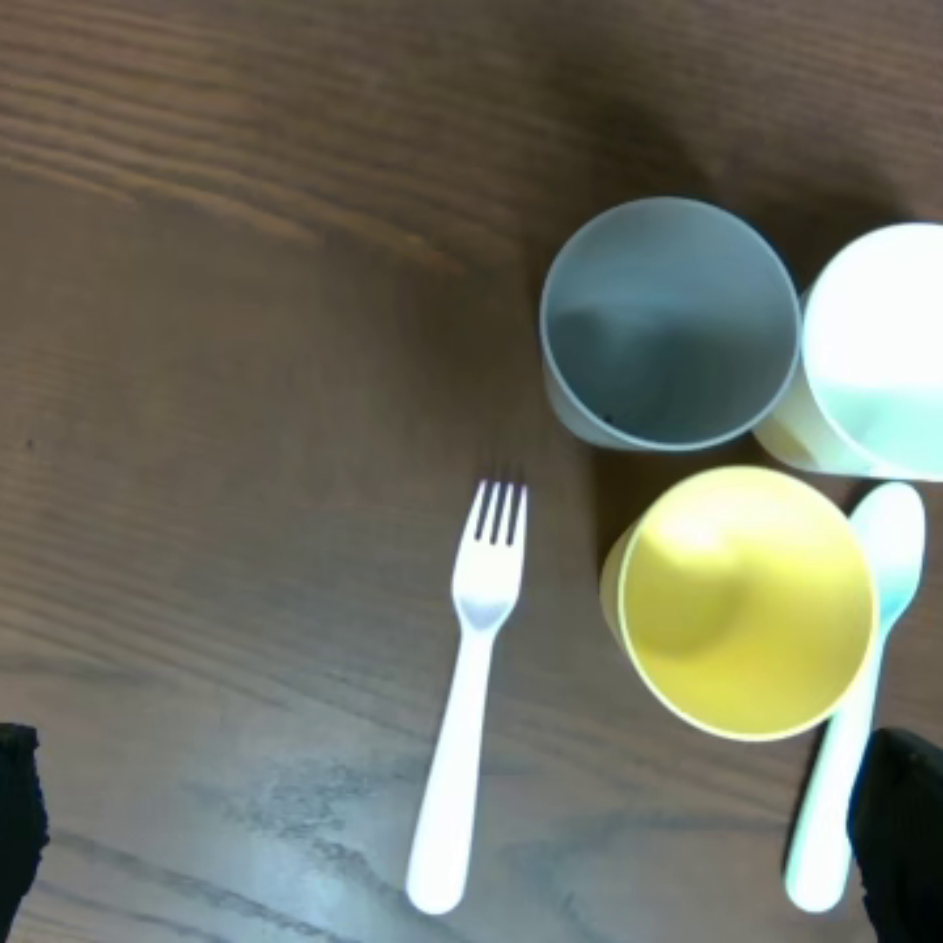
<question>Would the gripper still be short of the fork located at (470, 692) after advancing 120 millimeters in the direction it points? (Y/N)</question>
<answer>Y</answer>
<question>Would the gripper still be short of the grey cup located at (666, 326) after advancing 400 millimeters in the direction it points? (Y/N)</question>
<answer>N</answer>
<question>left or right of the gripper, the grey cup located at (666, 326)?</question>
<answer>right</answer>
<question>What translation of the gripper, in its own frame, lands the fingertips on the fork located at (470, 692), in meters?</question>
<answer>right: 0.013 meters, down: 0.143 meters, forward: 0.180 meters</answer>
